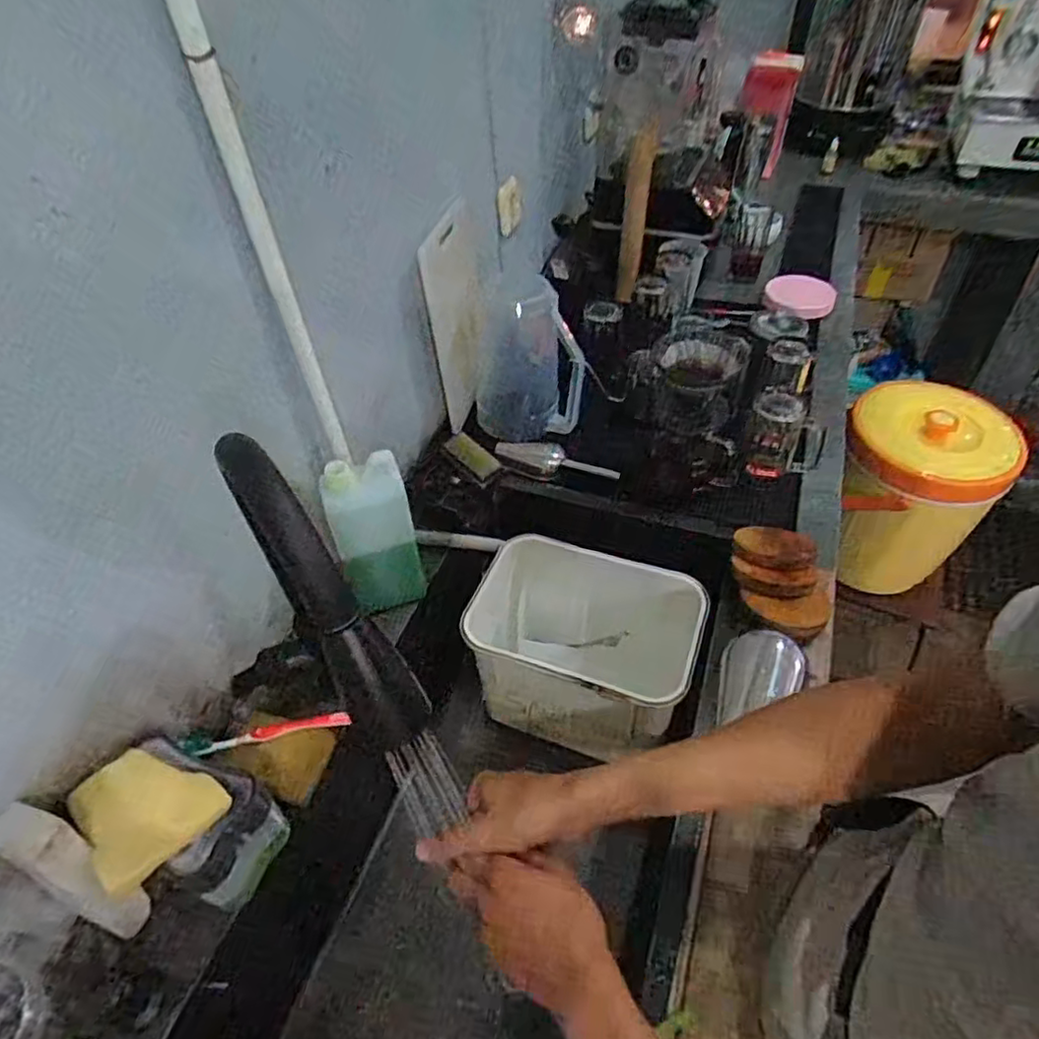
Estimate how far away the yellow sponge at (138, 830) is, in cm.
52.7
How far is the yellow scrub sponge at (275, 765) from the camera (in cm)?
65.2
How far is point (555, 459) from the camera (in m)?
0.925
